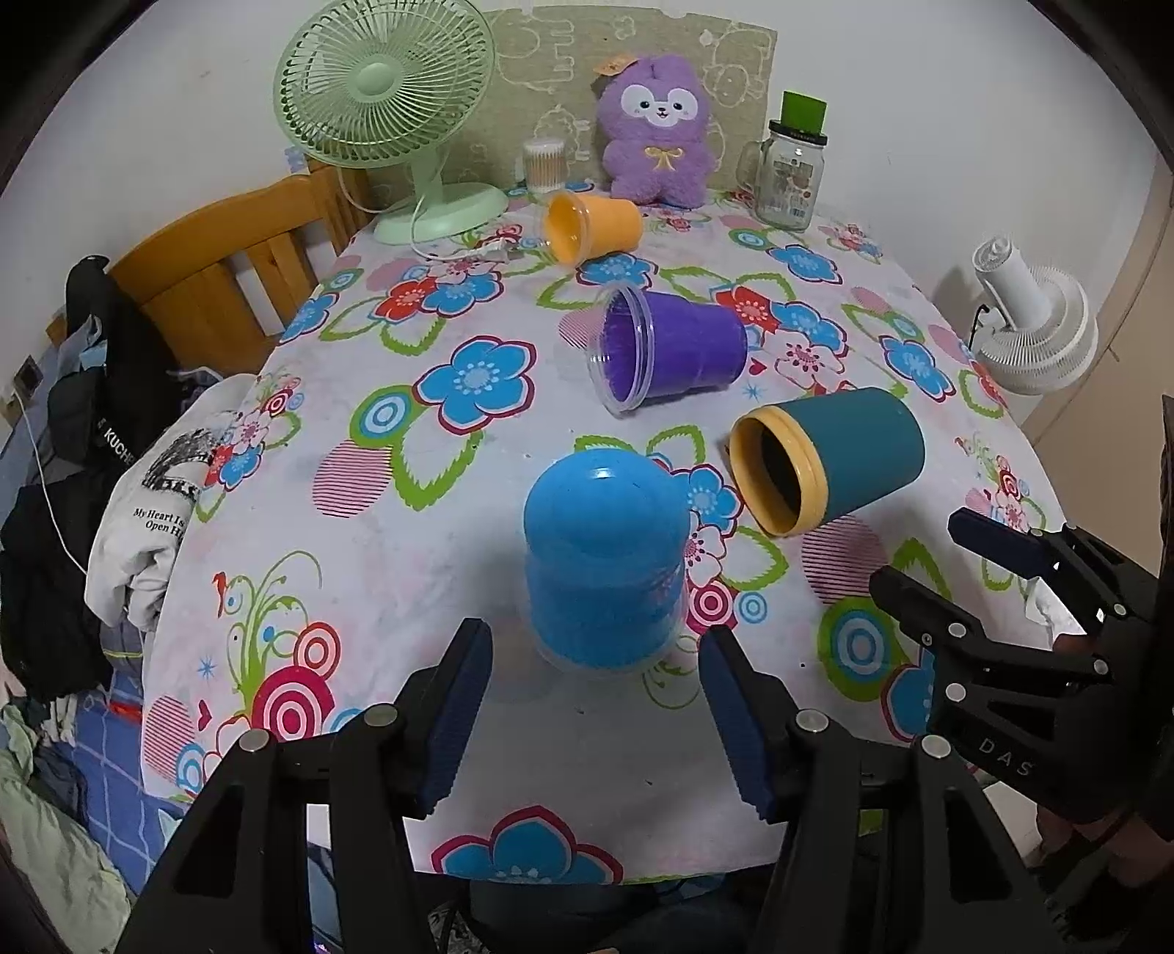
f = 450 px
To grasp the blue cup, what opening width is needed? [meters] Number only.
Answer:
0.048
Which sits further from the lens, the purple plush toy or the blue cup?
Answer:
purple plush toy
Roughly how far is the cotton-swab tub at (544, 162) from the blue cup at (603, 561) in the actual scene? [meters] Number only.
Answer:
0.564
